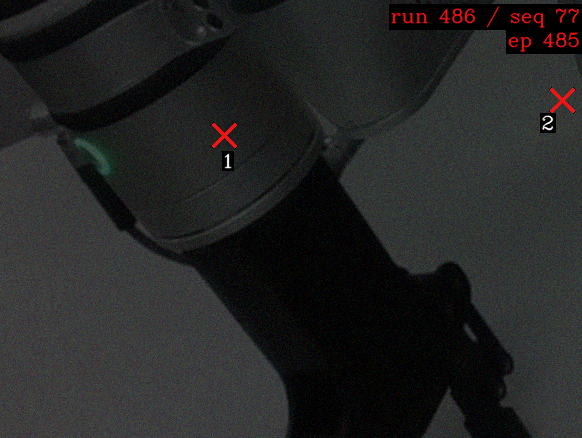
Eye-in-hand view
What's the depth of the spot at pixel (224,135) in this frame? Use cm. 29.9cm
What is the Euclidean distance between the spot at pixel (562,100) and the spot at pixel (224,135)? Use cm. 31.7cm
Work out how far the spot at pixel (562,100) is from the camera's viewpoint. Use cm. 58.0cm
